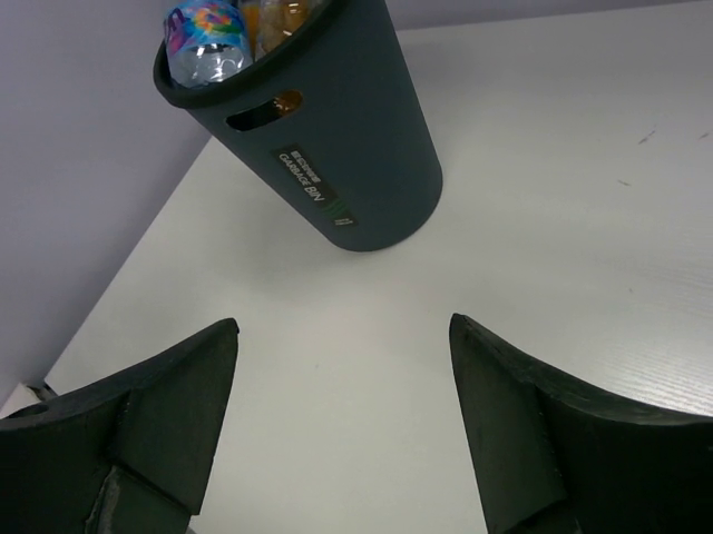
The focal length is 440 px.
Looking at the spot at (311, 401) and the spot at (450, 66), what sits nearer the lens is the spot at (311, 401).
Looking at the spot at (633, 106) and the spot at (400, 436), what sits nearer the lens is the spot at (400, 436).
Looking at the spot at (420, 223) and the spot at (344, 82), what sits nearer the lens is the spot at (344, 82).
From the viewpoint of this photo, the spot at (524, 188) is 44.0cm away.
